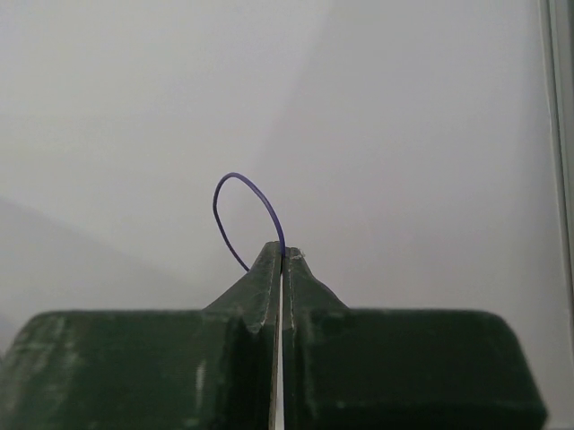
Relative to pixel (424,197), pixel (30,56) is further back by 0.069 m.
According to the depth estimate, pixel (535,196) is 0.425 m from the camera.
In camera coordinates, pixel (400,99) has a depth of 0.420 m.
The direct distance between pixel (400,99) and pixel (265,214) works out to 0.243 m.
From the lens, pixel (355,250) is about 0.514 m away.
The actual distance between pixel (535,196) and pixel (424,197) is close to 0.129 m.
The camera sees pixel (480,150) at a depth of 0.419 m.
